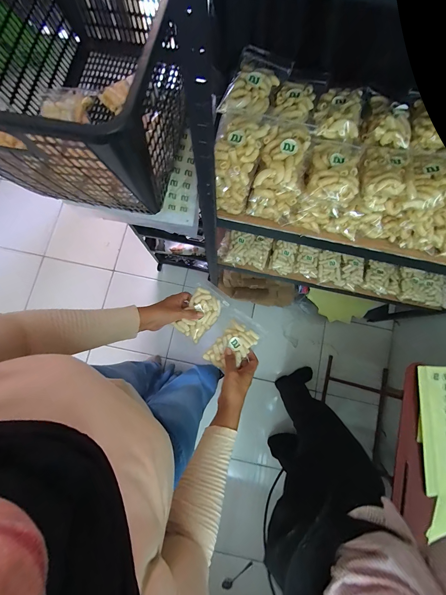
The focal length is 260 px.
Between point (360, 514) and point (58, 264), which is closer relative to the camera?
point (360, 514)

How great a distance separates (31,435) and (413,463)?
870mm

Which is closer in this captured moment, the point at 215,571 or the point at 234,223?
the point at 234,223

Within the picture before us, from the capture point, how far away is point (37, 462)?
6.88 inches

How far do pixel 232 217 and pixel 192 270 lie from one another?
838mm

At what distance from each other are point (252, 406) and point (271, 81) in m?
1.420

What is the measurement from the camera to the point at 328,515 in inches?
19.19

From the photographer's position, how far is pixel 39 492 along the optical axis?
16.9cm

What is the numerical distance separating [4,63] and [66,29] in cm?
21.3

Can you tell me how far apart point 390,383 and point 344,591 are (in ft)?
3.399

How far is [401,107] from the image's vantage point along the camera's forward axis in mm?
455

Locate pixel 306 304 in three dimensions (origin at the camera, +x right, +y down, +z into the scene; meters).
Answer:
(0.408, 0.035, 1.261)

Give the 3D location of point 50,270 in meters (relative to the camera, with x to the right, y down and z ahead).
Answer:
(-0.950, -0.150, 1.415)

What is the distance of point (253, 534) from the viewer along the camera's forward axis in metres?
1.197

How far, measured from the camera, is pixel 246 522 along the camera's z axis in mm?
1232

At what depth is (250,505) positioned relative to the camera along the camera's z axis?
1252mm

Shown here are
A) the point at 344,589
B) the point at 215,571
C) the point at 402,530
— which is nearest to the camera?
the point at 344,589

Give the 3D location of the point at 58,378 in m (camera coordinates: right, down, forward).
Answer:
(-0.172, 0.085, 0.269)

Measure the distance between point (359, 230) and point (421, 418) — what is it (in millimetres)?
547

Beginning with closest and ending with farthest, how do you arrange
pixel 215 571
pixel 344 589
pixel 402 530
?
1. pixel 344 589
2. pixel 402 530
3. pixel 215 571

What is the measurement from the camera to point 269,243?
35.51 inches

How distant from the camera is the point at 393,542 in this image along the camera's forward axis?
430 millimetres

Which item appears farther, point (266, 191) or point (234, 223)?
point (234, 223)
